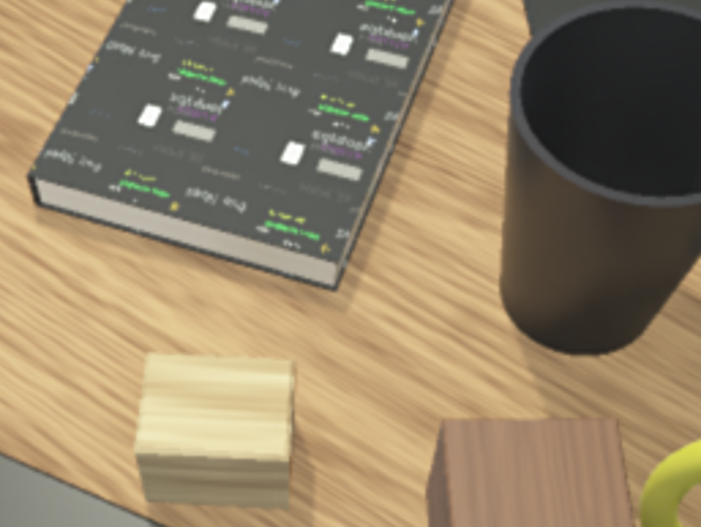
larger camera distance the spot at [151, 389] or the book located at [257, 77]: the book located at [257, 77]
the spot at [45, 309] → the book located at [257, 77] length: 12 centimeters
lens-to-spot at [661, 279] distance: 40 centimeters
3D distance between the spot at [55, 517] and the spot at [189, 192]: 13 centimeters
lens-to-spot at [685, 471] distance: 33 centimeters
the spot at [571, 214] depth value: 37 centimeters
